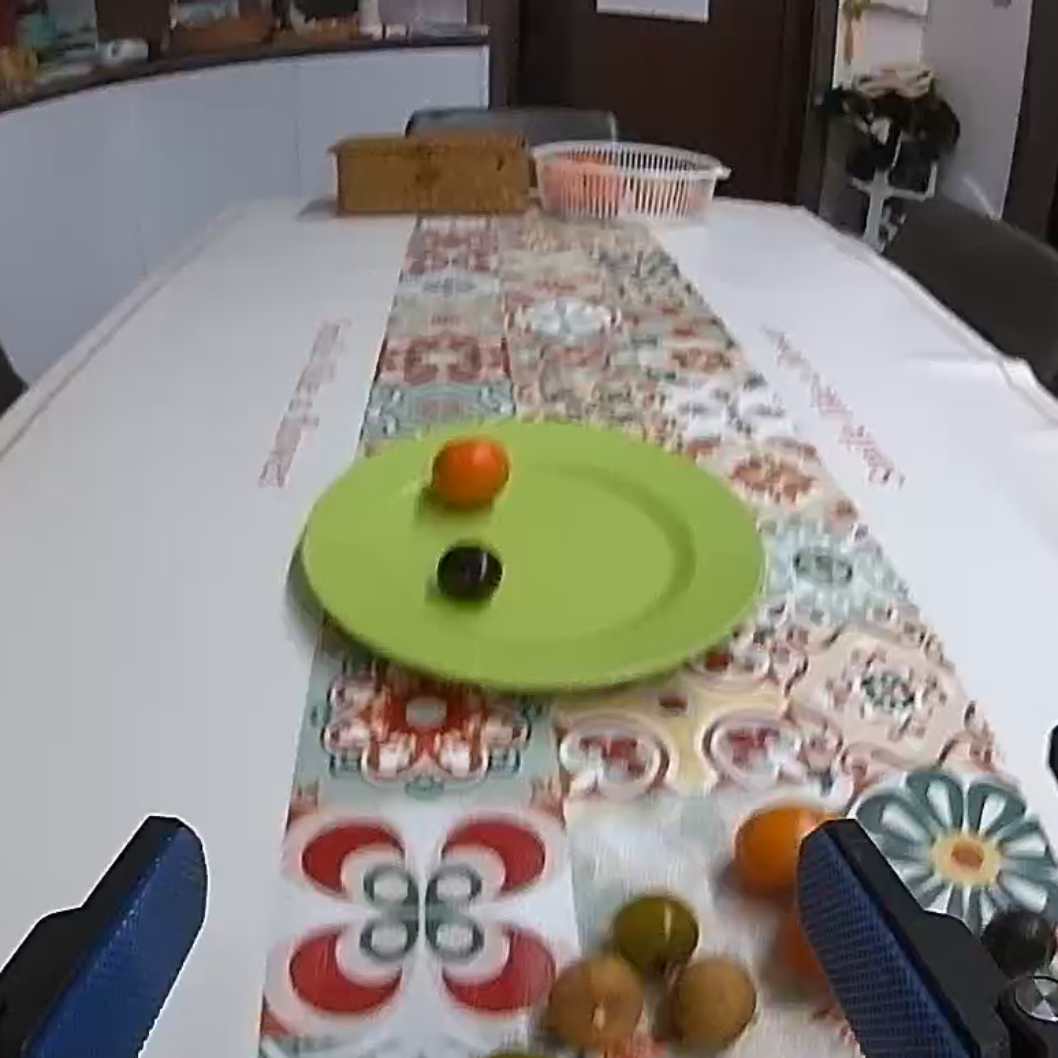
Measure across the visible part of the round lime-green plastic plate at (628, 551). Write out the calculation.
Physical size ≈ 21.3 cm
Edge pixels: (301, 557), (762, 557)
Apparent size = 762 − 301 = 461 px
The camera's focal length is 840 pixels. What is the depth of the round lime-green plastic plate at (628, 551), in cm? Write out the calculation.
Distance = focal length × physical size / apparent size = 840 × 21.3 / 461 = 38.8 cm
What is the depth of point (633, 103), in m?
2.107
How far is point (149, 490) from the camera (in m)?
0.464
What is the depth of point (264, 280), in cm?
79.2
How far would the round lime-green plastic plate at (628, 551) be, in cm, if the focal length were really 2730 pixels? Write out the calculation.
Distance = focal length × physical size / apparent size = 2730 × 21.3 / 461 = 126.1 cm
